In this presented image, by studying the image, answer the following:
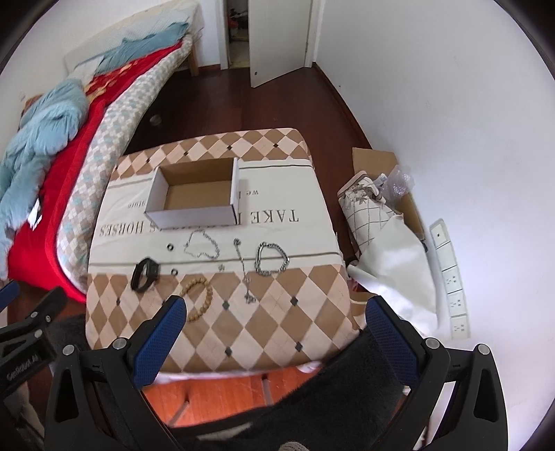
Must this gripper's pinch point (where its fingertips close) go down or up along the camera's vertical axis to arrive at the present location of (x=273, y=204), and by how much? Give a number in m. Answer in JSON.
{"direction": "up", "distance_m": 0.101}

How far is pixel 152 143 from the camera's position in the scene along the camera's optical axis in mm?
1167

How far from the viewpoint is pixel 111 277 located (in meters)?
0.361

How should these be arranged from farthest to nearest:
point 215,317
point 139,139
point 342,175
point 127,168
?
point 139,139 > point 342,175 > point 127,168 > point 215,317

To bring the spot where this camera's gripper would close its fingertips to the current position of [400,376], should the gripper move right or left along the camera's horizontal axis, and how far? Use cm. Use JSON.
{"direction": "right", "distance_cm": 5.0}

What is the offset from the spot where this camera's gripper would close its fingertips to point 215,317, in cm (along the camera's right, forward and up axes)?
(-10.9, 22.0, -10.8)

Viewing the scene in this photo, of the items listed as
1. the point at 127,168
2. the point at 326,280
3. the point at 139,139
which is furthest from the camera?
the point at 139,139

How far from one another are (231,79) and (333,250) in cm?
191.0

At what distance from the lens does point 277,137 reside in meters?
0.541

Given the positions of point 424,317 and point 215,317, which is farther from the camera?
point 424,317

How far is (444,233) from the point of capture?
60.4 cm

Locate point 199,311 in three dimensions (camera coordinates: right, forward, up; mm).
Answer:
(-136, 348, -135)

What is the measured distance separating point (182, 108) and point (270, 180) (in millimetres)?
1412

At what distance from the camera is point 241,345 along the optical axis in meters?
0.331

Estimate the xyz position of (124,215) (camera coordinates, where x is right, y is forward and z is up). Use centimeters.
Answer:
(-37.0, 42.6, 4.9)

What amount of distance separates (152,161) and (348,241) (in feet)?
2.722

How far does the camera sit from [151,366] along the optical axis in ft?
0.213

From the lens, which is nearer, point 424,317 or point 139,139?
point 424,317

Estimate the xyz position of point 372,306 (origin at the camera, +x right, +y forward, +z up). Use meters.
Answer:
(0.050, 0.100, -0.037)

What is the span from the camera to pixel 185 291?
36.1 centimetres

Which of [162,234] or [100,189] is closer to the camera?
[162,234]

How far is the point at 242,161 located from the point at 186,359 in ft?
1.485

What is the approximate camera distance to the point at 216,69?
65.29 inches

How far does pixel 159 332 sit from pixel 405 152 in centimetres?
103.4

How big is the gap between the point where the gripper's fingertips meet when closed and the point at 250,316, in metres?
0.251

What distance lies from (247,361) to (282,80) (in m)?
2.020

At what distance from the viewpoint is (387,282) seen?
2.088ft
